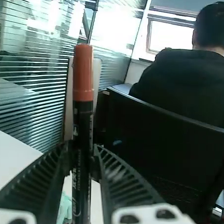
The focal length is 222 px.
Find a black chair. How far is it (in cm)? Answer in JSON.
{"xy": [166, 142], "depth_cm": 71.4}
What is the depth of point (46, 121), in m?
1.14
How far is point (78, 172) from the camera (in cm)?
13.0
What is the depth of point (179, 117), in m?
0.67
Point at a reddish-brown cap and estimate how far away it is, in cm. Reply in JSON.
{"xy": [82, 62], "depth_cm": 11.3}
